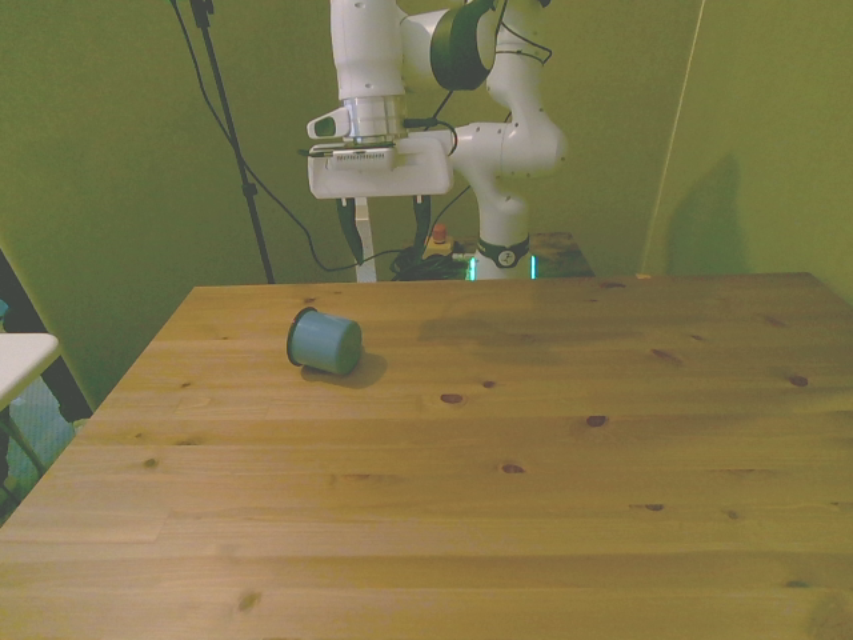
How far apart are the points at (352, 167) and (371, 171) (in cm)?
2.7
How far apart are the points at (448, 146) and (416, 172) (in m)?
0.05
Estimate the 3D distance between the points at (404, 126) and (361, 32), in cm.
11.7
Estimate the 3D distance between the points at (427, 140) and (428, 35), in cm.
12.8
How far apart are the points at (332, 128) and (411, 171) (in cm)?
11.4
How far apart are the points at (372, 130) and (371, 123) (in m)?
0.008
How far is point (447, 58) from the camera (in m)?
0.65
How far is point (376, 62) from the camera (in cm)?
62.9
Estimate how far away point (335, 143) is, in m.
0.69
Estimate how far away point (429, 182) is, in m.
0.69
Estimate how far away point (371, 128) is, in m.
0.66
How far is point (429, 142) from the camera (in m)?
0.67
